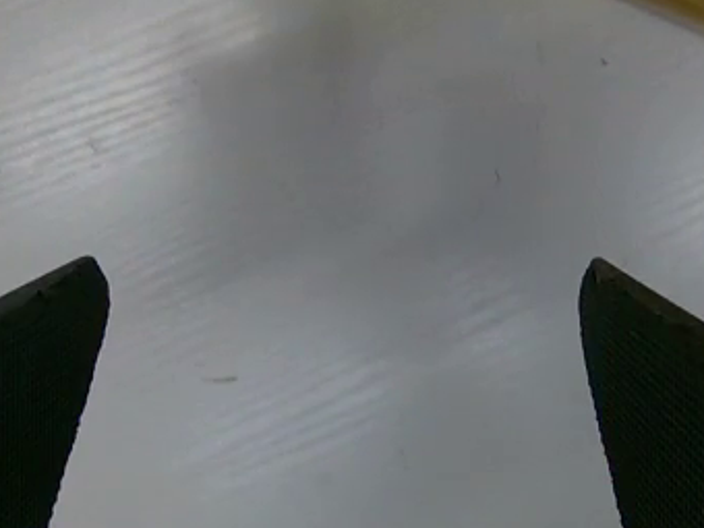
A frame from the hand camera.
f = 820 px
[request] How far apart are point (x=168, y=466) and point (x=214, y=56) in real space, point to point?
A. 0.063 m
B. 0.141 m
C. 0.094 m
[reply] B
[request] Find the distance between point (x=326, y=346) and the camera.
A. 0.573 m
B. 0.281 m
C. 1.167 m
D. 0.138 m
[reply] B
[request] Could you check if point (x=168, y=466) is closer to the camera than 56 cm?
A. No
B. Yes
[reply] B
